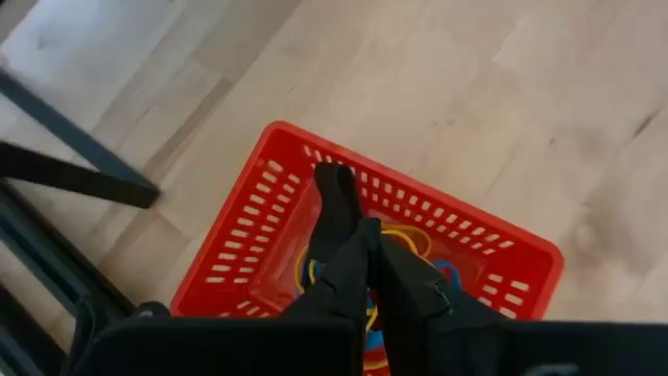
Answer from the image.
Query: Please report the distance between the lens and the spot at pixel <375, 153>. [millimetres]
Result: The spot at pixel <375, 153> sits about 224 millimetres away.
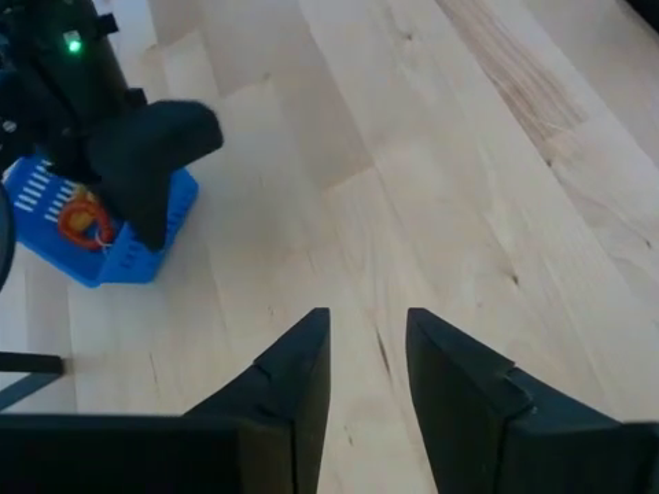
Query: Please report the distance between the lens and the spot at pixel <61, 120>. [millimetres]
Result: The spot at pixel <61, 120> sits about 240 millimetres away.
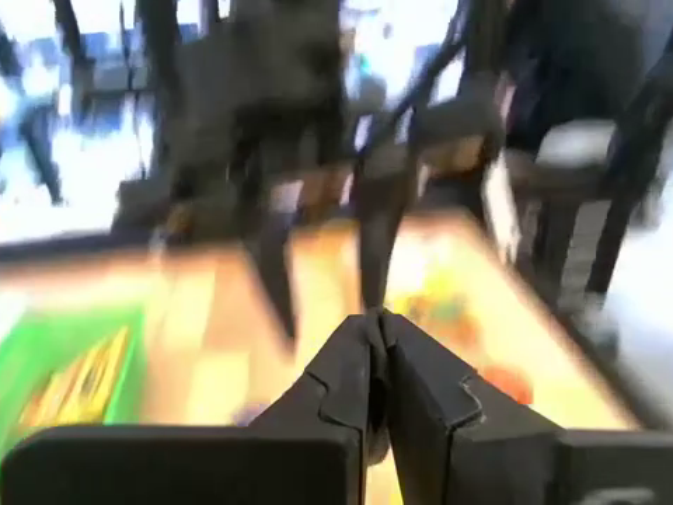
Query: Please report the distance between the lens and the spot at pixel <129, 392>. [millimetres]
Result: The spot at pixel <129, 392> sits about 345 millimetres away.
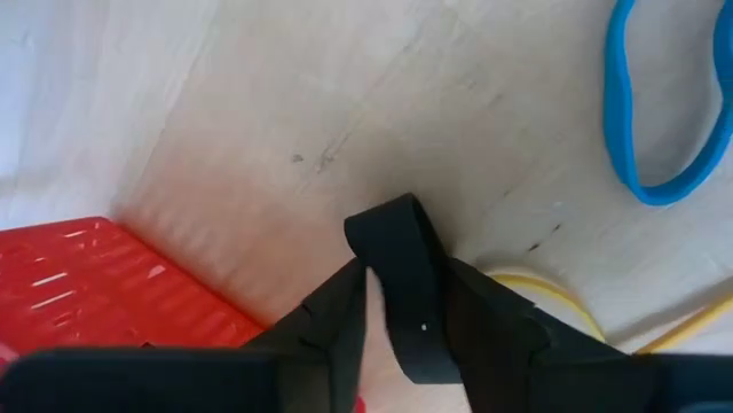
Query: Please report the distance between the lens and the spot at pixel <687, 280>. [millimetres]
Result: The spot at pixel <687, 280> sits about 87 millimetres away.
